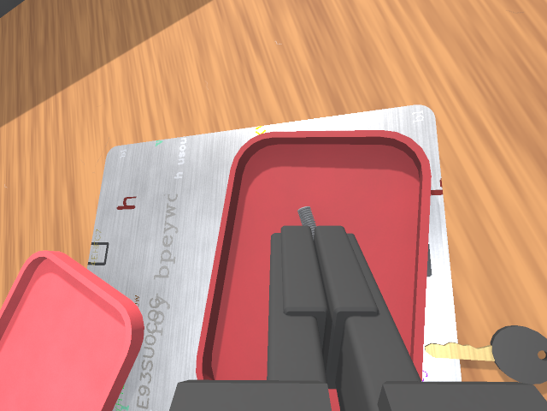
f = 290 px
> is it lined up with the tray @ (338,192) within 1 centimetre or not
No
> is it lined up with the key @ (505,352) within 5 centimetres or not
No
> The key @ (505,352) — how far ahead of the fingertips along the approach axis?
Roughly 1.9 centimetres
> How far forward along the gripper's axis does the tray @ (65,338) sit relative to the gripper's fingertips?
Roughly 7.6 centimetres
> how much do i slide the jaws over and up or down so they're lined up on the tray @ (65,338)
Left 16.2 centimetres; down 12.8 centimetres
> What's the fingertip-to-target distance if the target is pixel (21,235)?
Roughly 28.8 centimetres
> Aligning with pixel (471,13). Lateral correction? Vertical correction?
Right 10.4 centimetres; up 7.7 centimetres
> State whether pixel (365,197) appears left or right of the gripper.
Right
